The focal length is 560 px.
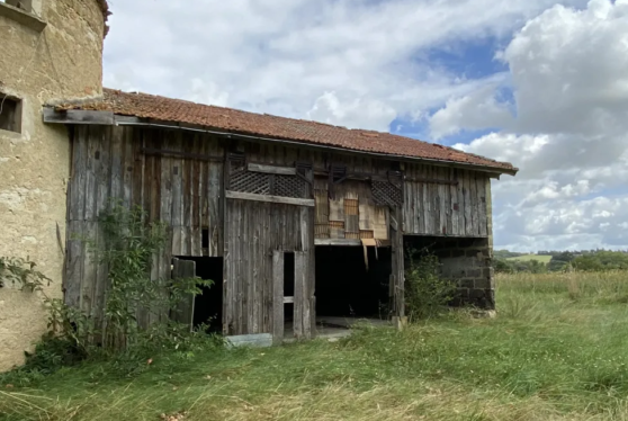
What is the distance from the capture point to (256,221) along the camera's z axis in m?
10.1

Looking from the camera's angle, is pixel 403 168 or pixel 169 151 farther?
pixel 403 168

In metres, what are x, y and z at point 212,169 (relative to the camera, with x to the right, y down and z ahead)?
(-1.73, -0.69, 9.67)

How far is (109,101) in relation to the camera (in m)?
9.01

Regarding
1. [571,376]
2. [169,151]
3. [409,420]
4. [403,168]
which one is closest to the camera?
[409,420]

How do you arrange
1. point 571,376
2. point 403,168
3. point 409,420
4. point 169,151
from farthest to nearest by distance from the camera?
point 403,168, point 169,151, point 571,376, point 409,420

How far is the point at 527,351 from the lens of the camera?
8.56 m

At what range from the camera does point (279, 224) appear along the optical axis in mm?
10308

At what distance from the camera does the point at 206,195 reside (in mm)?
9557

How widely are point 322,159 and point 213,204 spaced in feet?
8.25

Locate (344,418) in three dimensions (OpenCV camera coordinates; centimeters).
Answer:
(32, 212, 567)

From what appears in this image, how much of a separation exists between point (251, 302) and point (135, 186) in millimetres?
2783

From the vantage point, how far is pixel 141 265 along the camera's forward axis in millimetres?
8352

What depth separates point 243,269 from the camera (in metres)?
9.82

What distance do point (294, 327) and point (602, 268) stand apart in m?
21.6

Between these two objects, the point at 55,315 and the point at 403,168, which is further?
the point at 403,168

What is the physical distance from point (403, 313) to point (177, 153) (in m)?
6.23

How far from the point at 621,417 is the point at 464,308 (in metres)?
8.10

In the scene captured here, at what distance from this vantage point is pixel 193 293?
858 centimetres

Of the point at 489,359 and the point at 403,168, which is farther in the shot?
the point at 403,168

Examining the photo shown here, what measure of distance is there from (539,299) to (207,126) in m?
12.3

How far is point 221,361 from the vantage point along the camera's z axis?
26.6ft

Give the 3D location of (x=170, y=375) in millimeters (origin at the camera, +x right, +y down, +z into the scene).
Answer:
(-1871, 2168, 7368)
